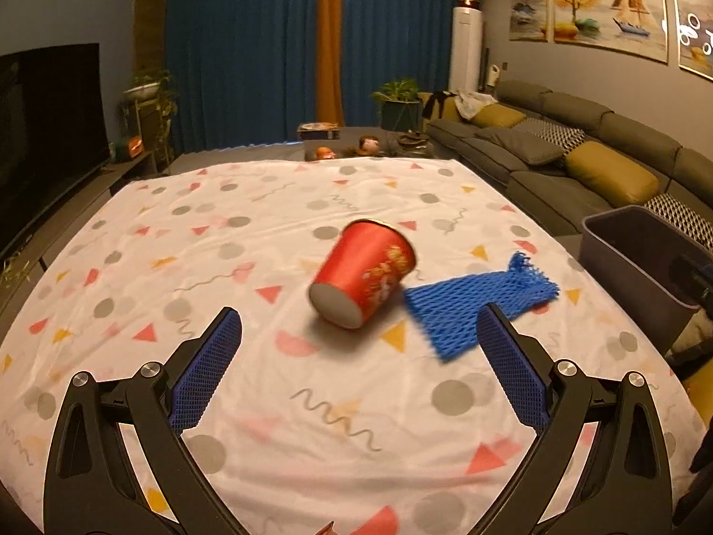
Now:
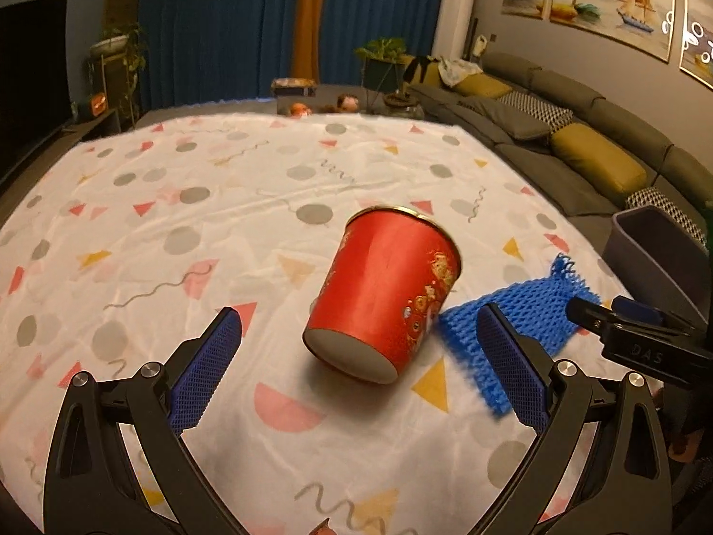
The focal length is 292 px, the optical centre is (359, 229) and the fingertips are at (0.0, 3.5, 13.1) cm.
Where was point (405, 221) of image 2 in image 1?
[375, 227]
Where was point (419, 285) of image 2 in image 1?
[376, 263]
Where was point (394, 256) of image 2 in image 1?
[363, 247]
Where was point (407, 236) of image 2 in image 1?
[374, 235]
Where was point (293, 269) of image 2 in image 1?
[308, 266]
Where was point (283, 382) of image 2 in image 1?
[295, 329]
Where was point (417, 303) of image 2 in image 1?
[373, 272]
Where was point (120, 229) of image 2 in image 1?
[182, 244]
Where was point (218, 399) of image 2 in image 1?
[251, 338]
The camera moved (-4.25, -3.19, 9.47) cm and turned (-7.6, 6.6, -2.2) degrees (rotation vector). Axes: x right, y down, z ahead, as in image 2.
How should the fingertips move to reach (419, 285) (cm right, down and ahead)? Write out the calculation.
Match in image 1: (376, 263)
Lens distortion: small
Corrected for the turn = (376, 263) rotated by (7.6, -6.6, 2.2) degrees = (342, 224)
Shift in x = 342 - 419 = -77 px
Pixels from centre = 342 - 359 = -17 px
Depth = (focal length · move right - pixels from centre · move ahead) / shift = (292 · (-4.25) - (-17) · 9.47) / (-77) = (-1241 - (-160.99)) / (-77) = -1080.01 / (-77) = 14.0 cm
Right of the camera ≈ 3.0 cm
Down from the camera ≈ 2.8 cm
Offset = (right, down, depth) - fingertips = (3.0, 2.8, 14.0) - (0.0, 3.5, 13.1) = (3.0, -0.7, 0.9) cm
Would the fingertips close on that exact spot? maybe
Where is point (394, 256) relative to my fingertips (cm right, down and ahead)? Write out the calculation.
Match in image 1: (363, 247)
Lens distortion: small
Corrected for the turn = (363, 247) rotated by (7.6, -6.6, 2.2) degrees = (329, 208)
Shift in x = 329 - 394 = -65 px
Pixels from centre = 329 - 359 = -30 px
Depth = (focal length · move right - pixels from centre · move ahead) / shift = (292 · (-4.25) - (-30) · 9.47) / (-65) = (-1241 - (-284.1)) / (-65) = -956.9 / (-65) = 14.7 cm
Right of the camera = (x - centre x) · depth / focal length = (394 - 359) · 14.7 / 292 = 1.8 cm
Down from the camera = (y - centre y) · depth / focal length = (256 - 229) · 14.7 / 292 = 1.4 cm
Offset = (right, down, depth) - fingertips = (1.8, 1.4, 14.7) - (0.0, 3.5, 13.1) = (1.8, -2.1, 1.6) cm
Would the fingertips close on that exact spot? no
